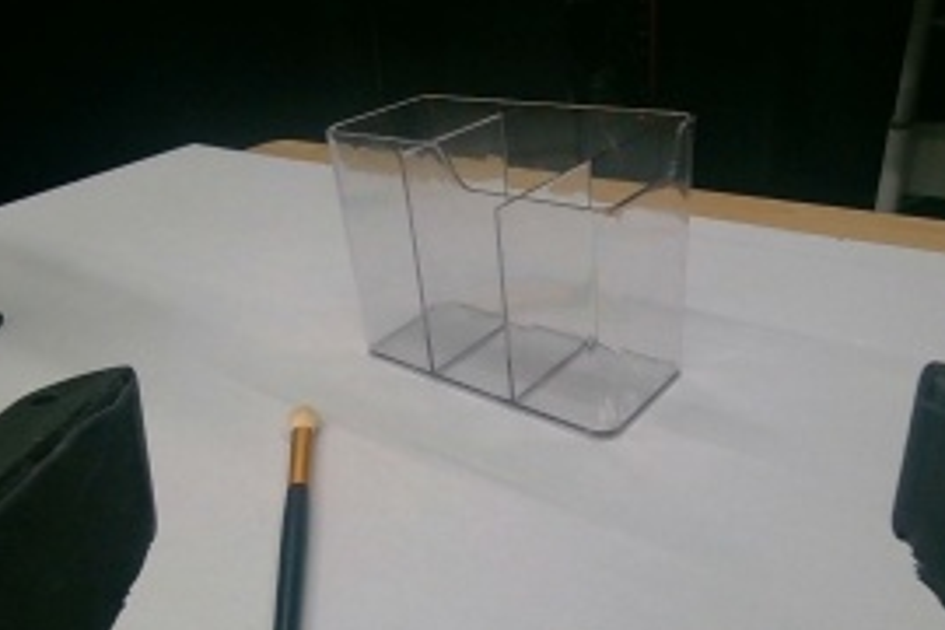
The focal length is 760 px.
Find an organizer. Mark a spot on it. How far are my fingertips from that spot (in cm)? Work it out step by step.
Where the fingertips would meet: at (510, 383), depth ≈ 11.2 cm
Organizer: at (516, 215), depth ≈ 25.0 cm
Forward = object depth − fingertip depth = 25.0 − 11.2 = 13.8 cm
Right of the fingertips ≈ 1.3 cm
Down from the fingertips ≈ -4.7 cm
Straight-line distance = √(forward² + right² + down²) = √(13.8² + 1.3² + (-4.7)²) = 14.6 cm
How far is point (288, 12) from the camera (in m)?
1.39
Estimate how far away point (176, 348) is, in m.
0.37
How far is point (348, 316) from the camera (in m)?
0.38
